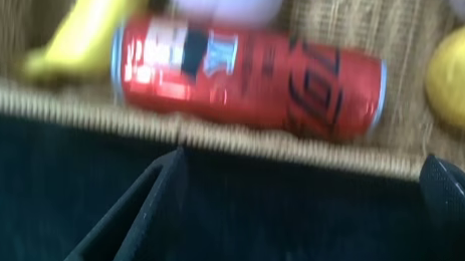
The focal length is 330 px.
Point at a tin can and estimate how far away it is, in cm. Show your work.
Position in the image: (258, 79)
Edges: (111, 55), (384, 100)
Size in the image = √((384 - 111)² + (100 - 55)²) = 277 px
Physical size ≈ 15.0 cm
Distance from the camera = focal length × physical size / size in the image = 330 × 15.0 / 277 = 17.9 cm
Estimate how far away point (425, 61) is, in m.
0.238
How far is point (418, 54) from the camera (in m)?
0.237
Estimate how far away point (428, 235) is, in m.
0.254
